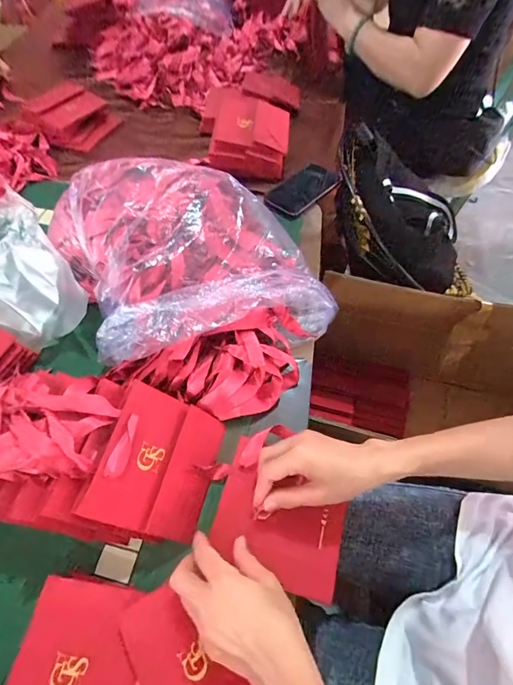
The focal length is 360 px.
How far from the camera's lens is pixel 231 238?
521mm

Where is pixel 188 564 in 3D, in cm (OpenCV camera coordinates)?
(-6.5, 21.2, 34.9)

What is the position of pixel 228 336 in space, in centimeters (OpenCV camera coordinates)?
(-3.7, -0.8, 49.4)

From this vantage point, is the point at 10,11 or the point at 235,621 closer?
the point at 235,621

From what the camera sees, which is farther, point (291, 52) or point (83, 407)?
point (291, 52)

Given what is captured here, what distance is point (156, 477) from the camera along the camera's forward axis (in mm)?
391

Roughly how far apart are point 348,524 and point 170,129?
857 mm

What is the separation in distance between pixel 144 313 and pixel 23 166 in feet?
1.81

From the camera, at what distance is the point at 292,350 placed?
531mm

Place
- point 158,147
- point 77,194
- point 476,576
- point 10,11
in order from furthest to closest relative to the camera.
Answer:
point 10,11
point 158,147
point 77,194
point 476,576

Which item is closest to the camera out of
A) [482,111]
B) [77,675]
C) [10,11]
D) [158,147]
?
[77,675]

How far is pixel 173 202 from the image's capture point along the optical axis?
1.573 ft

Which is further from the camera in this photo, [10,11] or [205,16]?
[10,11]

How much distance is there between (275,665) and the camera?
0.28 meters

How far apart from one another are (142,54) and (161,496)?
1.05 metres

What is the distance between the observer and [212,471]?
17.12 inches

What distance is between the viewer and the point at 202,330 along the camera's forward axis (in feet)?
1.51

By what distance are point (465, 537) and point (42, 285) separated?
629 mm

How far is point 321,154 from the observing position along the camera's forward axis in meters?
1.01

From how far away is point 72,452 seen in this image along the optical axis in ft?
1.13

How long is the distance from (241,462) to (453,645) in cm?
27.4

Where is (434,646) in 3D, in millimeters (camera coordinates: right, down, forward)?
(191, 326, 391)

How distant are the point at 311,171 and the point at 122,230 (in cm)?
43.7
